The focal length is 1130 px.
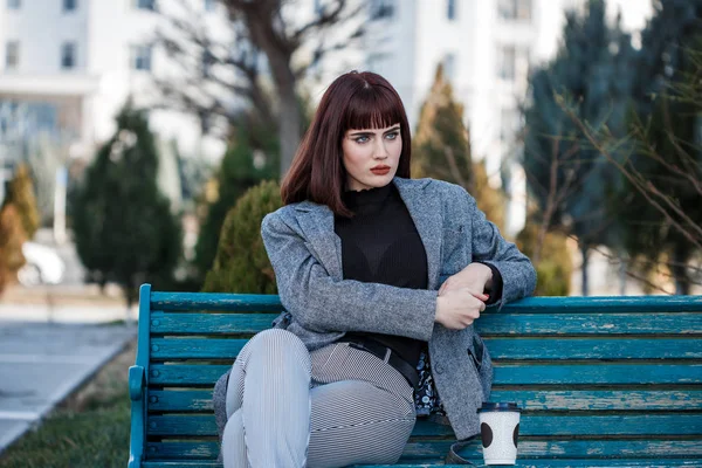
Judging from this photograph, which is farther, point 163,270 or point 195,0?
point 195,0

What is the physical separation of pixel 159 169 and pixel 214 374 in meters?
10.7

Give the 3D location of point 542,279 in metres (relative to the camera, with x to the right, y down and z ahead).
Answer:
(1.10, 0.26, 6.48)

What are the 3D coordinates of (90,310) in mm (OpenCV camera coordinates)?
(-3888, 1145, 16812)

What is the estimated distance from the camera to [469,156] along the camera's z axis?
263 inches

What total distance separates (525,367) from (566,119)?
6376 millimetres

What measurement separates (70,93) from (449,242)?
44376mm

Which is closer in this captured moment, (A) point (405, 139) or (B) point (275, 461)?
(B) point (275, 461)

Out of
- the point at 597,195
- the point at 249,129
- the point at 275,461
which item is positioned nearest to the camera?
the point at 275,461

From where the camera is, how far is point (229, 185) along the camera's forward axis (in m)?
13.3

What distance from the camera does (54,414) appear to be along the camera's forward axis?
252 inches

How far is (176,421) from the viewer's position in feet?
11.7

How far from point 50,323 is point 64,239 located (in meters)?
22.1

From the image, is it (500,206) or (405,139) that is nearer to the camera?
(405,139)

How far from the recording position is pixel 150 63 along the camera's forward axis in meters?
45.9

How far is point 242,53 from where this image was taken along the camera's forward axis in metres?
14.8

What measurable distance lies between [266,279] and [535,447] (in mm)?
1823

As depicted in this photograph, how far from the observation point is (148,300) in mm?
3562

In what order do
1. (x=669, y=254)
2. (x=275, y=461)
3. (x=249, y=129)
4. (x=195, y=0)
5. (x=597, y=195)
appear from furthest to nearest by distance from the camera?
(x=195, y=0) > (x=249, y=129) > (x=597, y=195) > (x=669, y=254) > (x=275, y=461)

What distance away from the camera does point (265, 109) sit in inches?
618

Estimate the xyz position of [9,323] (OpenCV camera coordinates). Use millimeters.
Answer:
(-4065, 1067, 13414)

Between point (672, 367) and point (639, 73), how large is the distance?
647cm

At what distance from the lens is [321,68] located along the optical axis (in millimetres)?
17406
